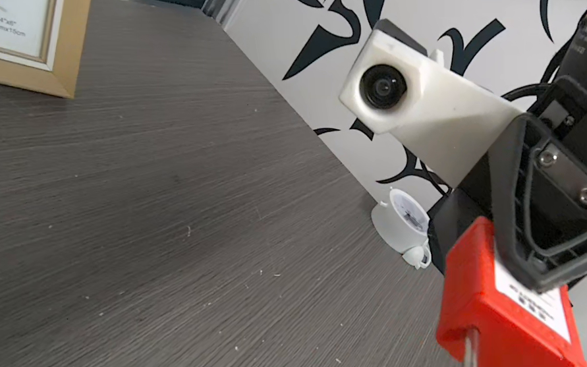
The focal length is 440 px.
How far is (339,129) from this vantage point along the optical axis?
76.0 cm

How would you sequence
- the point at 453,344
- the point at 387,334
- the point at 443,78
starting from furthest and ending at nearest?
the point at 387,334 > the point at 443,78 > the point at 453,344

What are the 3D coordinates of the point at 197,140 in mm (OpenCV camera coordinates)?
(-96, -42, 523)

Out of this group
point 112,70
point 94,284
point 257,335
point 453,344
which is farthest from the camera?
point 112,70

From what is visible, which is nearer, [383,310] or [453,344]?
[453,344]

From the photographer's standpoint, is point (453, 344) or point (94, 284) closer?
point (453, 344)

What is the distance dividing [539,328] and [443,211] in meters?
0.095

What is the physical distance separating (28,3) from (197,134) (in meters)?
0.174

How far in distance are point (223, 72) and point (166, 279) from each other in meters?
0.362

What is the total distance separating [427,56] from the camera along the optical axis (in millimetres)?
202

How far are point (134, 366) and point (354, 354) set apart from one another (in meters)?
0.203

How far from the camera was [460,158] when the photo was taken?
0.666 feet

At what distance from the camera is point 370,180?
74.6 cm

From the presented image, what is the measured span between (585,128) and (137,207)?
1.143 feet

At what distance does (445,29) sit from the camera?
0.641 metres

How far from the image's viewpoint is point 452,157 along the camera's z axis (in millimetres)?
204

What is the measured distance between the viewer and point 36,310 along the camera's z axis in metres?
0.307

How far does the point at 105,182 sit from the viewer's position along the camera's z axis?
0.409 m

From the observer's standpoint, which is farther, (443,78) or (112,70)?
(112,70)

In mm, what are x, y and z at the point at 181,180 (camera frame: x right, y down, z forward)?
(-101, -1, 464)

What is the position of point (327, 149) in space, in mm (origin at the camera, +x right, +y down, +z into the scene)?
(60, -48, 701)

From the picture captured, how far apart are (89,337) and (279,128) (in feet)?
1.293

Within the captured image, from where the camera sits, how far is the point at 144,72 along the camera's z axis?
55.3cm
